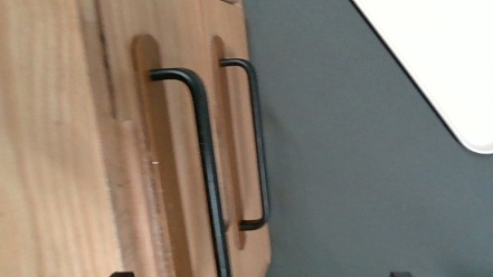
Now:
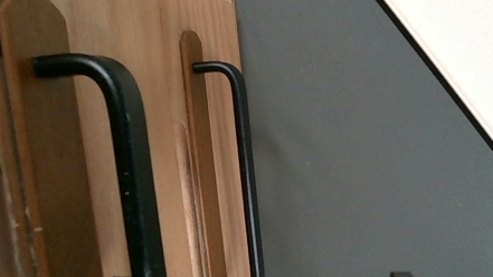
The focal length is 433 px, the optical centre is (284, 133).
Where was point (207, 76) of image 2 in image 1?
[229, 68]
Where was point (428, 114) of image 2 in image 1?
[392, 93]
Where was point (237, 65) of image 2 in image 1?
[248, 57]
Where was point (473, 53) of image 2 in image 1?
[426, 46]
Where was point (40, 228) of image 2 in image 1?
[157, 162]
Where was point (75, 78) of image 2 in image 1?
[166, 81]
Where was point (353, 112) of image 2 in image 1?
[336, 91]
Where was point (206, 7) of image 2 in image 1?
[225, 15]
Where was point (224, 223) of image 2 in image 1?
[240, 174]
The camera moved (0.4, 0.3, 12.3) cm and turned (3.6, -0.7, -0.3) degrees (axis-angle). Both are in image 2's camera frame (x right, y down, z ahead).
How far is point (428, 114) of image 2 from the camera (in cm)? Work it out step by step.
Same point in image 1: (392, 93)
Lens distortion: small
Without the rotation = (392, 93) rotated by (-3.6, 0.7, 0.3) degrees = (397, 121)
Shift in x = 397 − 428 = -31 px
Pixels from centre = 397 − 284 = 113 px
Depth = (focal length × move right − pixels from centre × move ahead) ÷ shift = (433 × 0.4 − 113 × 12.3) ÷ (-31) = (173.2 − 1389.9) ÷ (-31) = -1216.7 ÷ (-31) = 39.2 cm
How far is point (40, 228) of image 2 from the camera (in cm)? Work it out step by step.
Same point in image 1: (157, 162)
Lens distortion: small
Without the rotation = (157, 162) rotated by (-3.6, 0.7, 0.3) degrees = (162, 189)
Shift in x = 162 − 40 = 122 px
Pixels from centre = 162 − 284 = -122 px
Depth = (focal length × move right − pixels from centre × move ahead) ÷ shift = (433 × 0.4 − (-122) × 12.3) ÷ 122 = (173.2 − (-1500.6)) ÷ 122 = 1673.8 ÷ 122 = 13.7 cm
